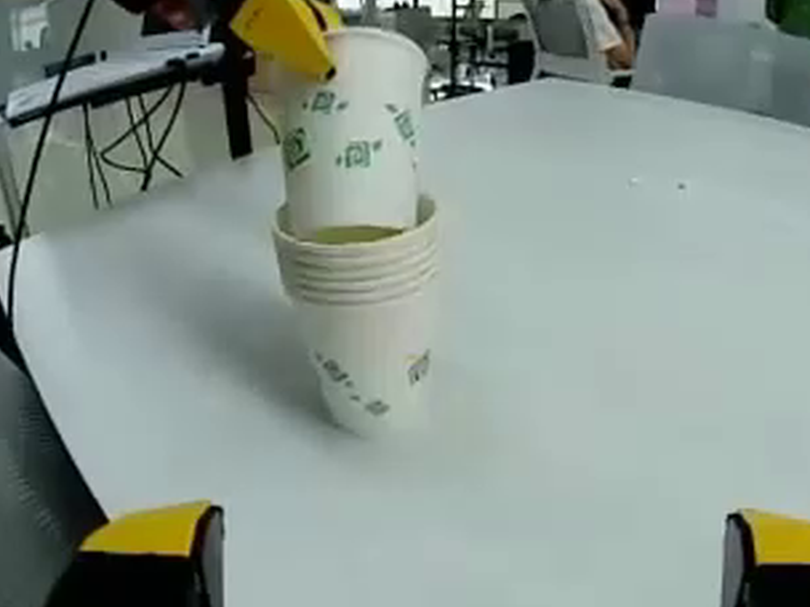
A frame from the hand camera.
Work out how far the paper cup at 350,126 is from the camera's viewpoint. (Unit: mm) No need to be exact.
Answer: Looks like 216 millimetres.
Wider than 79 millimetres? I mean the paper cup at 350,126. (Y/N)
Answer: N
